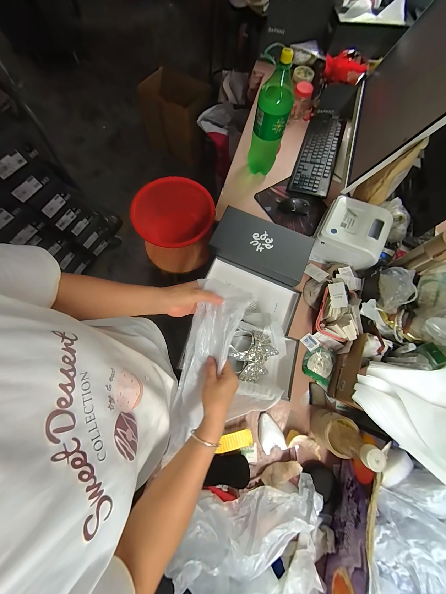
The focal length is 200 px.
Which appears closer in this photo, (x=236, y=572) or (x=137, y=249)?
(x=236, y=572)

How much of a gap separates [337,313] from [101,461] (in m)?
0.607

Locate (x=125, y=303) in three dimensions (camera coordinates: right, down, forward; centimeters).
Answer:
(-17.7, 1.3, 36.7)

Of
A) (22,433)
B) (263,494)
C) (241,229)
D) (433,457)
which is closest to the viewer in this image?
(22,433)

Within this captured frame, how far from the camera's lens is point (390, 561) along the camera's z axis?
393 millimetres

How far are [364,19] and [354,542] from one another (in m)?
1.666

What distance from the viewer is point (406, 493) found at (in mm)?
407

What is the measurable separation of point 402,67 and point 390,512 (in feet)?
4.407

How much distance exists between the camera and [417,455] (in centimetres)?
40.4

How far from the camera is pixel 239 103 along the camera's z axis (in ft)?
4.108

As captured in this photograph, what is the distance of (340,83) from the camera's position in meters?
0.817

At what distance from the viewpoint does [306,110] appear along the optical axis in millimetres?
902

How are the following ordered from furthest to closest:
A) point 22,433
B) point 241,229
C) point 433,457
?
point 241,229, point 433,457, point 22,433

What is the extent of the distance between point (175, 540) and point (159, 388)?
194 mm

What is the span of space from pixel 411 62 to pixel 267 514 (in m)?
1.465

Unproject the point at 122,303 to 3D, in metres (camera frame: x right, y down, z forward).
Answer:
(-0.182, 0.012, 0.366)

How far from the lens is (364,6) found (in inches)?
34.11

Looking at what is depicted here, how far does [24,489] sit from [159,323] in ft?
1.280

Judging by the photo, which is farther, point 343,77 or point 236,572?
point 343,77

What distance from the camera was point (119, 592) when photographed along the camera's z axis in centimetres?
21.3

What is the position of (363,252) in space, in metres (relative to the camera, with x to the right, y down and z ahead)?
(0.416, -0.131, 0.597)

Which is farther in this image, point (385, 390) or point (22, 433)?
point (385, 390)

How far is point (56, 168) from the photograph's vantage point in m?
0.898
